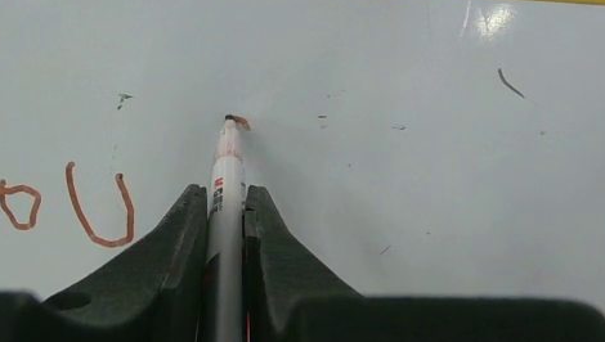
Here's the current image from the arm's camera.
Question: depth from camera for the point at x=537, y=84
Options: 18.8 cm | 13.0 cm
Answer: 18.8 cm

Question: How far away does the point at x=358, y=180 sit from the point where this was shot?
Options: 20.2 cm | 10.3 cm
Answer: 20.2 cm

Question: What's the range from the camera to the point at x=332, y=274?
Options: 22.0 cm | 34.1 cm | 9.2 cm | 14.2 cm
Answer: 9.2 cm

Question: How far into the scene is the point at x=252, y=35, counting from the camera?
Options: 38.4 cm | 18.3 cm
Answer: 18.3 cm

